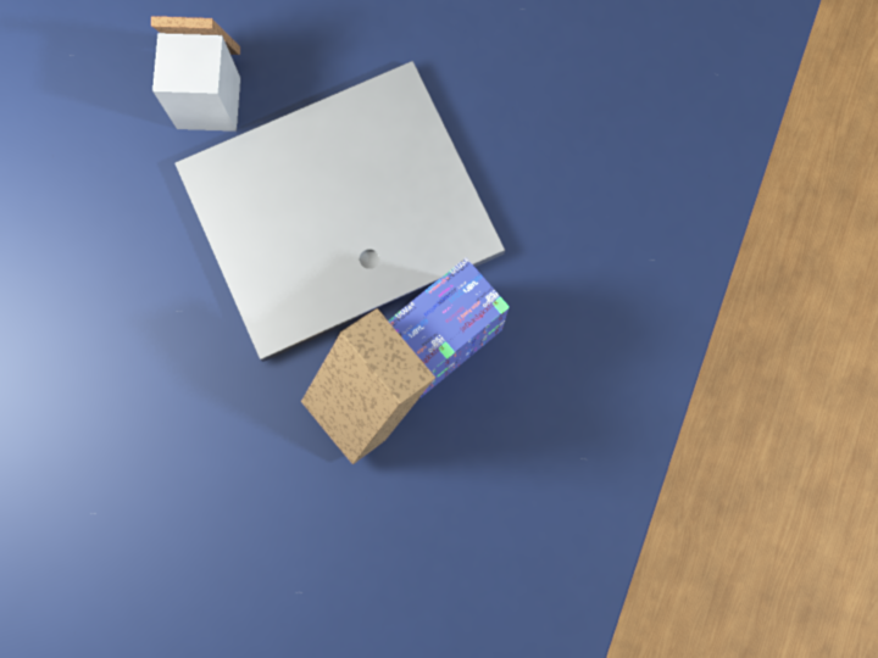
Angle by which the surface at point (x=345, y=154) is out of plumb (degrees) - 90 deg
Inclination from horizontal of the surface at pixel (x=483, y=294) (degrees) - 0 deg
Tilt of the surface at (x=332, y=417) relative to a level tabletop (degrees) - 65 deg
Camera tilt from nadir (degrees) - 11 deg
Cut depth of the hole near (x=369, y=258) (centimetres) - 0.7 centimeters
